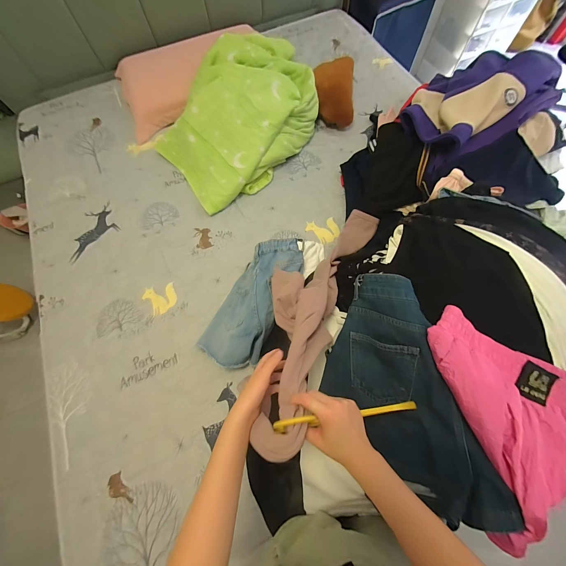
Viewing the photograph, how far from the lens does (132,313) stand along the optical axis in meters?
0.853

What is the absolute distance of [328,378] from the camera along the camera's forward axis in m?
0.551

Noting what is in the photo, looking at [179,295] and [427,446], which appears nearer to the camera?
[427,446]

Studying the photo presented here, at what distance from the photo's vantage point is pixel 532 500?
37.5 centimetres

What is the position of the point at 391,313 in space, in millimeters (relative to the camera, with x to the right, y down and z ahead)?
(193, 54, 465)

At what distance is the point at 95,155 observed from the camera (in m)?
1.124

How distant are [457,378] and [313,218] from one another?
2.280 ft

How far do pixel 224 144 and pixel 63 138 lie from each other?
0.810 metres

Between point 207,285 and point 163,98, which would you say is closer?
point 207,285

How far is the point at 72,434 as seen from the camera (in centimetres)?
74.5

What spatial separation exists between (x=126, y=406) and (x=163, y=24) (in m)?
1.643

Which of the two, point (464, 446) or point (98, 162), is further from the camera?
point (98, 162)

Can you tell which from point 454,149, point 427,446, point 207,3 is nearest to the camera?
point 427,446

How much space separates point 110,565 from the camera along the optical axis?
0.625 m

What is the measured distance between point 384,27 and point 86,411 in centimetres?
225.6

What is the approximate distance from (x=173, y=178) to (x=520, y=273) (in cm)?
112.9

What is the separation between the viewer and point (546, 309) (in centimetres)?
49.1

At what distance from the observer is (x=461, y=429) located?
418 millimetres

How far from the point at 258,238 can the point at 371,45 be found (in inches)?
47.47

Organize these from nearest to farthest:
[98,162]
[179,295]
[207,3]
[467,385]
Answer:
[467,385]
[179,295]
[98,162]
[207,3]

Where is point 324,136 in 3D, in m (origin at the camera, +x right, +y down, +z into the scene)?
(0.176, -0.624, 1.113)

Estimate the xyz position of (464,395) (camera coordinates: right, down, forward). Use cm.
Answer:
(27.3, 16.9, 39.3)

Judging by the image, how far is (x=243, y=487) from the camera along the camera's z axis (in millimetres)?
655
